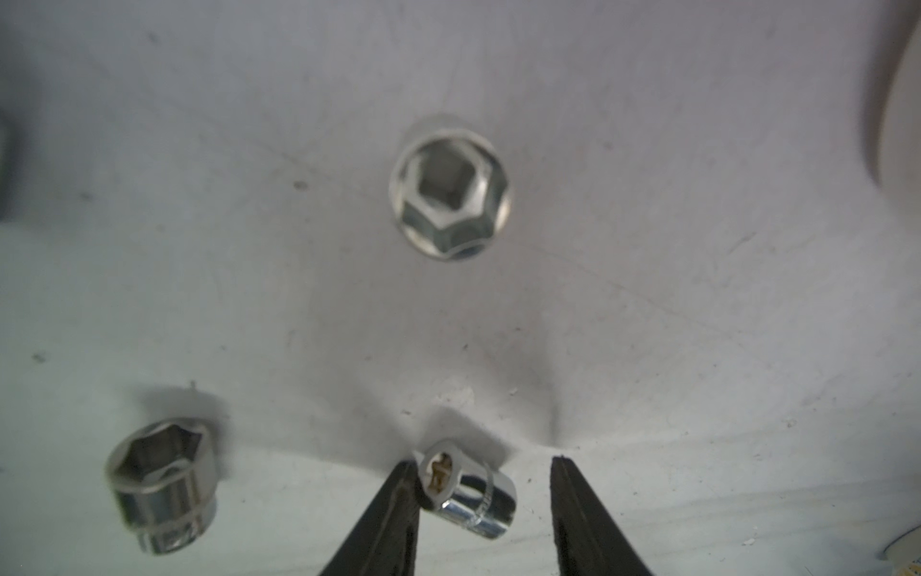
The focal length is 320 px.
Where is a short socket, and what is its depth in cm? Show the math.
Position in the image: (468, 490)
Edge pixels: (421, 463), (511, 521)
Apparent size = sqrt((511 - 421)**2 + (521 - 463)**2) = 107 px
True size ~ 3.0 cm
Distance = focal length * true size / apparent size = 320 * 3.0 / 107 = 9.0 cm
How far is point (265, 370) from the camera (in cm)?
7.1
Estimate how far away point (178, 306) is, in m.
0.060
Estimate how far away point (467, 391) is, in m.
0.085
